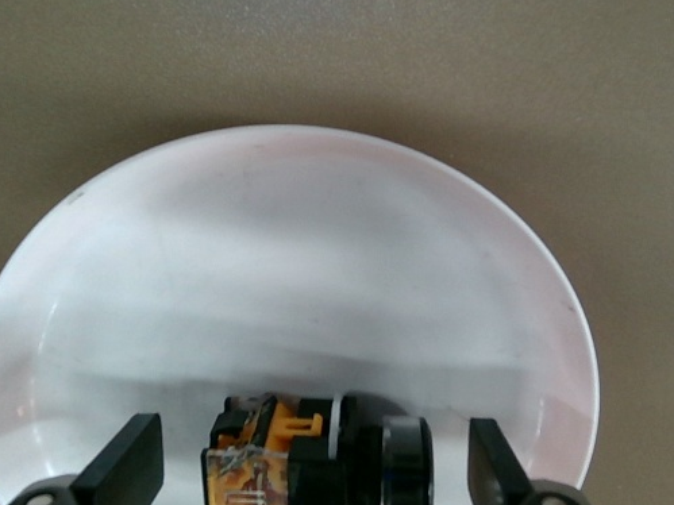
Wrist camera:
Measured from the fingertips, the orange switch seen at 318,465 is 0.8 in away.
